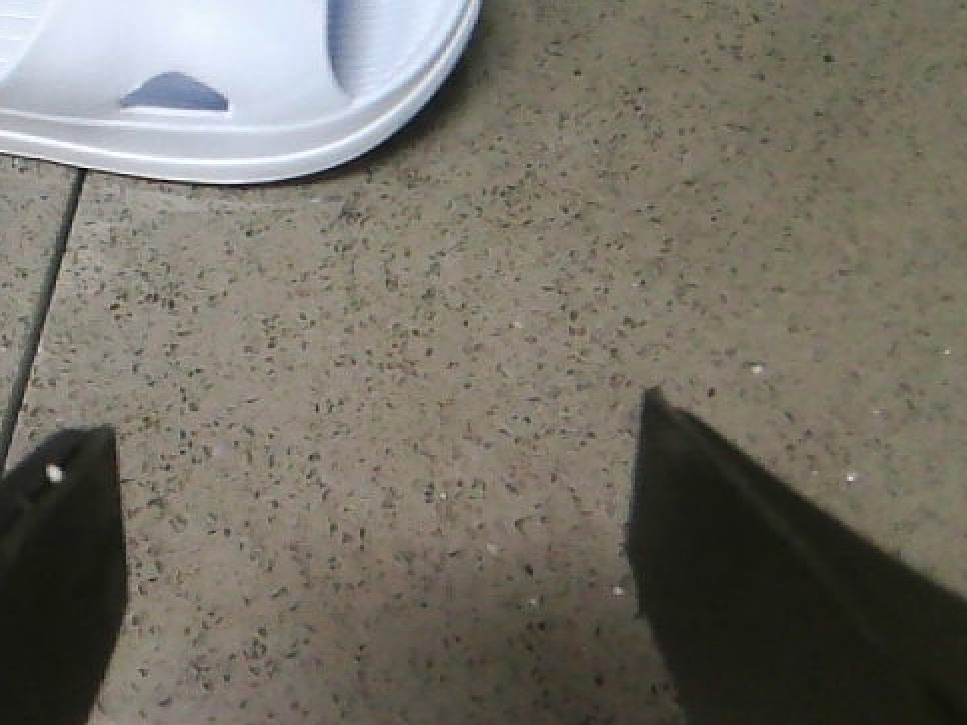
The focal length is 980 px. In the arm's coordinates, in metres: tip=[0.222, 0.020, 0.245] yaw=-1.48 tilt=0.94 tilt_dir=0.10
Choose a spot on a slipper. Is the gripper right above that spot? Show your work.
Slipper: at (174, 16)
Spot straight below the gripper: (395, 683)
Gap right in the picture ≈ -0.055 m
Gap up in the picture ≈ 0.166 m
Picture right, in the arm's axes = (cos(yaw), sin(yaw)) = (cos(-1.48), sin(-1.48)) = (0.091, -0.996)
Picture up, in the arm's axes = (-sin(yaw), cos(yaw)) = (0.996, 0.091)
Move = gap right × picture right + gap up × picture up = -0.055 × (0.091, -0.996) + 0.166 × (0.996, 0.091) = (0.160, 0.070) m
Goal = tip + move = (0.222, 0.020) + (0.160, 0.070) = (0.382, 0.090) m
Length of the move = √(0.160² + 0.070²) = 0.175 m
Lined up (within 0.02 m)? 0.175 ≥ 0.02, so no
